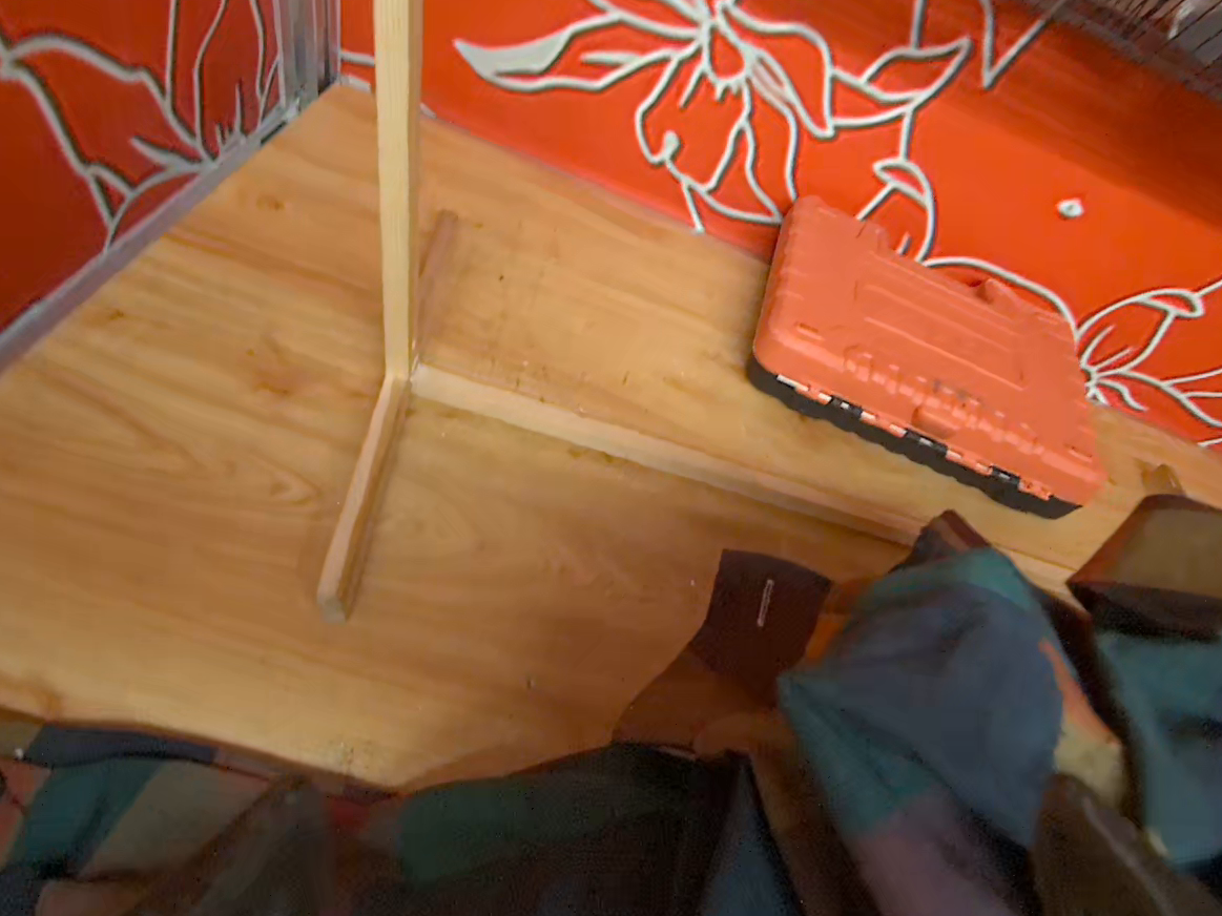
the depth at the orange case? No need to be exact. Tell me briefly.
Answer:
Maybe 51 cm.
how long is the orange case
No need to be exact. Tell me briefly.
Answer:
26 cm or so.
